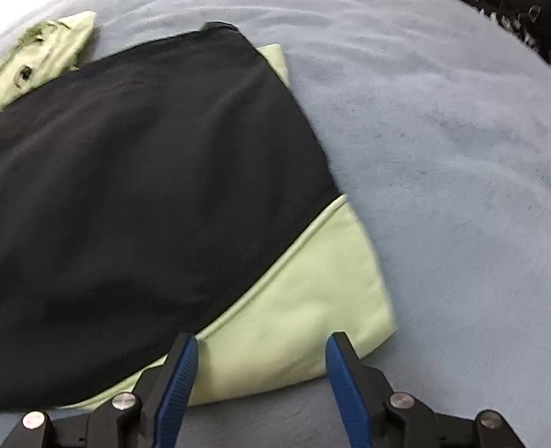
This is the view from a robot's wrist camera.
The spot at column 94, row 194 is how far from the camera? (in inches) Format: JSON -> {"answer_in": 6.3}
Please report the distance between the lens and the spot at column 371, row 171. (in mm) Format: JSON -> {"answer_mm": 176}
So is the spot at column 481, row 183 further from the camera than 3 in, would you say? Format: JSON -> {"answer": true}
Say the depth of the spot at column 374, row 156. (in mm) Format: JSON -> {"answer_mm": 182}
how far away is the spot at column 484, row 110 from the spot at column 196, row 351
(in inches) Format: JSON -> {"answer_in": 10.4}
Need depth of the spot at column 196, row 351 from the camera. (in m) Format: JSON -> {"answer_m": 0.110}
